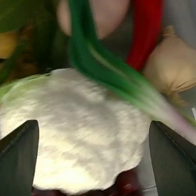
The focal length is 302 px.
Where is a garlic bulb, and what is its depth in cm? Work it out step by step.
Pixel: (174, 64)
Edge pixels: (154, 48), (195, 86)
Apparent size = √((195 - 154)² + (86 - 48)²) = 56 px
Real size ≈ 4.3 cm
Distance = focal length × real size / apparent size = 302 × 4.3 / 56 = 23.2 cm
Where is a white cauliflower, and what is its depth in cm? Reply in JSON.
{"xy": [70, 140], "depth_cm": 20.1}
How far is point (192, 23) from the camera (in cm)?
24.7
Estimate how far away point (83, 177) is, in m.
0.207
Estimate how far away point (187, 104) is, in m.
0.261
